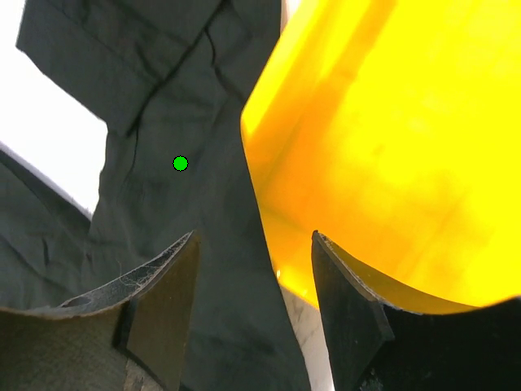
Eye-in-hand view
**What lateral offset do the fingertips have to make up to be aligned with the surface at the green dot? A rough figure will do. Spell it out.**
six centimetres left

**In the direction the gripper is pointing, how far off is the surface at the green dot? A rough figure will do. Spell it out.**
ten centimetres

